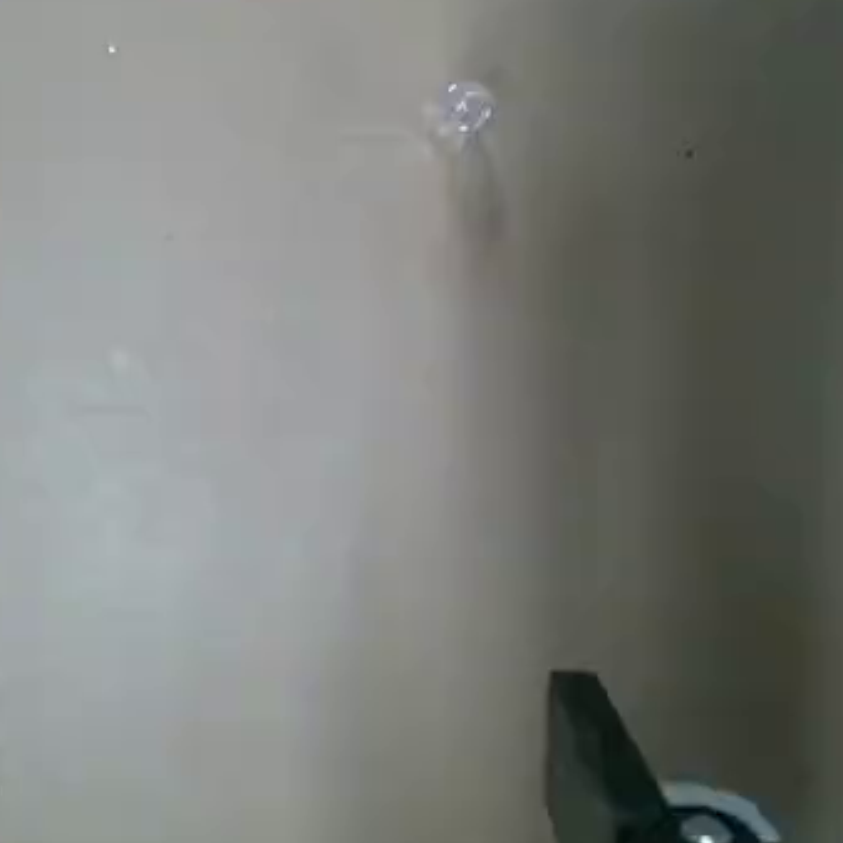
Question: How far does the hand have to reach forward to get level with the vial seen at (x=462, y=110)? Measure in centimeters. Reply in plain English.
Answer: In the gripper's forward direction, the gap from the tips to the vial seen at (x=462, y=110) measures 41.2 cm.

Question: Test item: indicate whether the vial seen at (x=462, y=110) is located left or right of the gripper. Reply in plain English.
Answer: Aligning the TCP with the vial seen at (x=462, y=110) requires a shift to the right.

